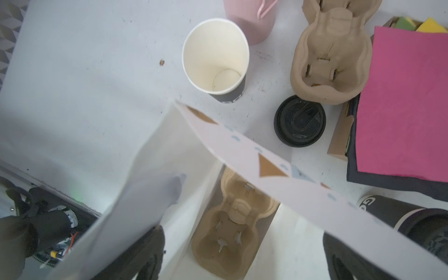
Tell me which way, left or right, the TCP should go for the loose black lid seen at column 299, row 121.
right

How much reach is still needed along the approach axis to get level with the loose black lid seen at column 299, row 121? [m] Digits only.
0.203

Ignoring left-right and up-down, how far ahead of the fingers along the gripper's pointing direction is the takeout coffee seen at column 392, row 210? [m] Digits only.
0.097

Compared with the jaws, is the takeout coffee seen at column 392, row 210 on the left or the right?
right

